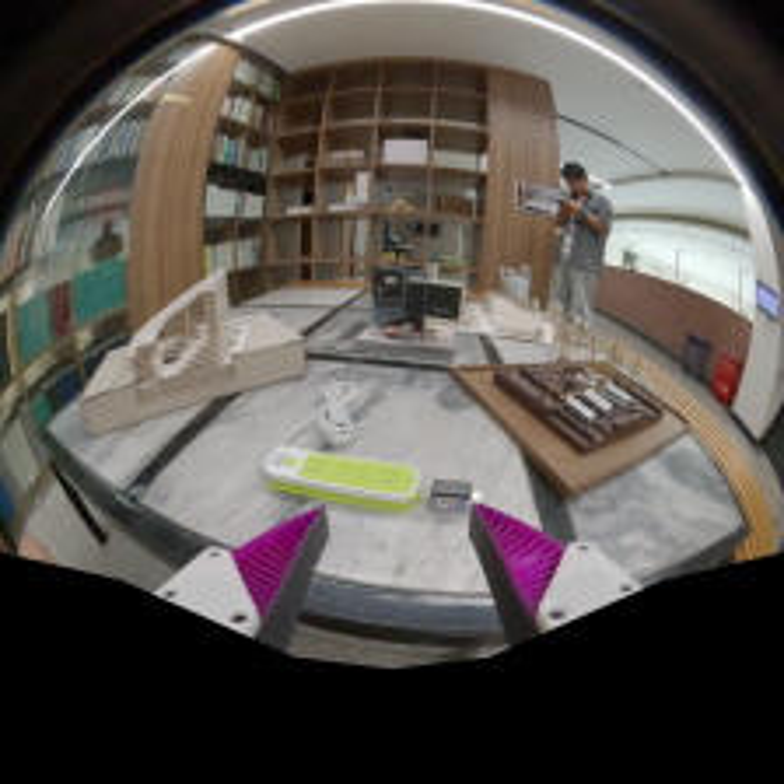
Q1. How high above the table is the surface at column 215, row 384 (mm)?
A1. Its height is 32mm.

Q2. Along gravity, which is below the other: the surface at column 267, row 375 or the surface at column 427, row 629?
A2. The surface at column 427, row 629 is lower.

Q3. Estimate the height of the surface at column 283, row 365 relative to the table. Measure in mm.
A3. Its height is 36mm.

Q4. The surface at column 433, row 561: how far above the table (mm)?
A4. It's 0mm up.

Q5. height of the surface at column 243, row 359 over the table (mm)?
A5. Its height is 69mm.

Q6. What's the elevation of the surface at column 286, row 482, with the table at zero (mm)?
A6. It's 18mm up.

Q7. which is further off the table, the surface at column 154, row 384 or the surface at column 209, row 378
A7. The surface at column 154, row 384 is higher.

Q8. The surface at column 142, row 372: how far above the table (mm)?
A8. It's 99mm up.

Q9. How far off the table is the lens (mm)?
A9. It's 290mm up.

